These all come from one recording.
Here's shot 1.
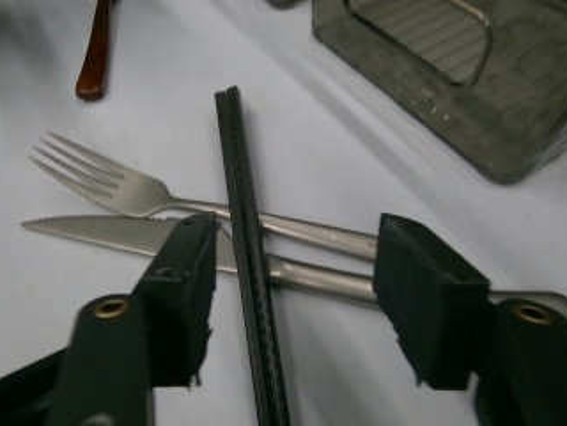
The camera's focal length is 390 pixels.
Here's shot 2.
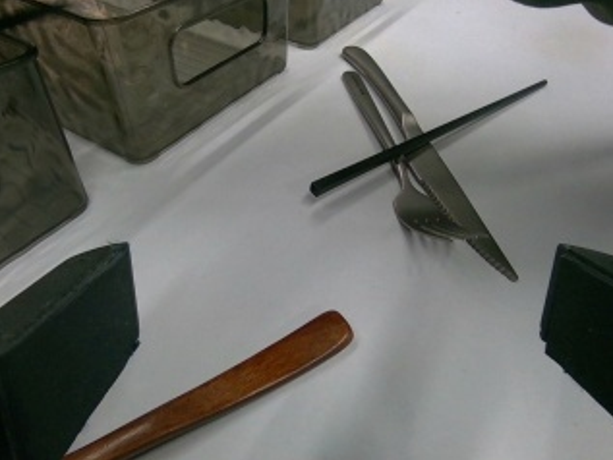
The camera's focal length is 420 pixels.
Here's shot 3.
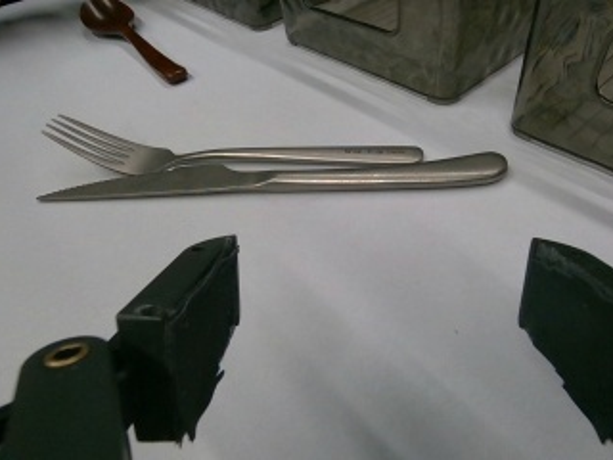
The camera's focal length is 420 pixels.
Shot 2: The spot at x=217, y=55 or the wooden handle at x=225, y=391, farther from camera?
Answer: The spot at x=217, y=55
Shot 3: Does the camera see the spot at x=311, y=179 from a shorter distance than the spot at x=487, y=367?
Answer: No
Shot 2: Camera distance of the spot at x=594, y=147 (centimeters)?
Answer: 27.1 cm
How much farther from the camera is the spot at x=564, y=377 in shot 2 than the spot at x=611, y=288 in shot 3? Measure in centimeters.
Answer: 9.7 cm
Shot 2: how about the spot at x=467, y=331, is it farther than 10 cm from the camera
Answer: Yes
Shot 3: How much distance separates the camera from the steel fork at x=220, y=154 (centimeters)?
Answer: 22.2 cm
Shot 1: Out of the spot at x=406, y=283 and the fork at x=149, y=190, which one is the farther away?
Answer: The fork at x=149, y=190
